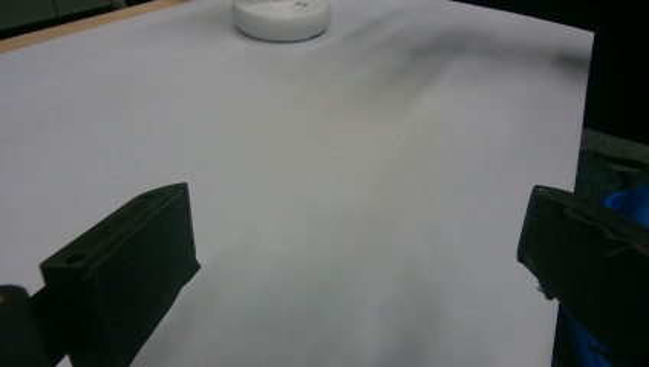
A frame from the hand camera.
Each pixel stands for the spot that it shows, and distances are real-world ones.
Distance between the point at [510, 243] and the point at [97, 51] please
41.4 cm
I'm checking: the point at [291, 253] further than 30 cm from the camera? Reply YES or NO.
NO
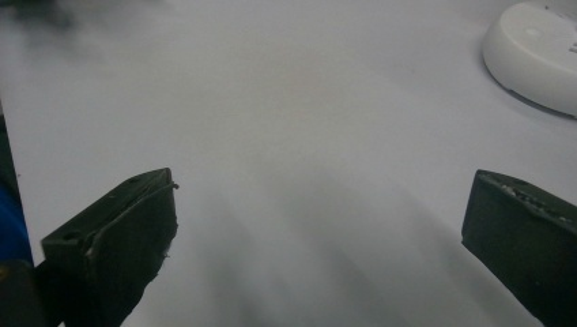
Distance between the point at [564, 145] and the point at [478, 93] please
5.8 cm
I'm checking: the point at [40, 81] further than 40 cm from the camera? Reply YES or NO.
NO
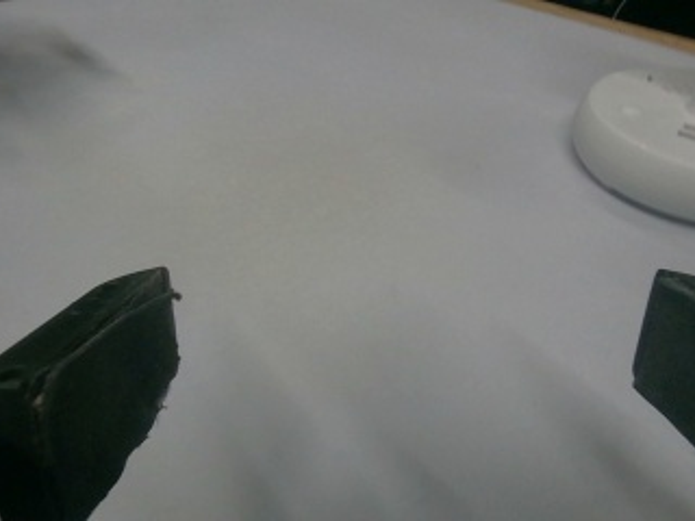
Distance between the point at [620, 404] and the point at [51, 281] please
20.9 cm
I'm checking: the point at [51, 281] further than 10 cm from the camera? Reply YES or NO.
YES
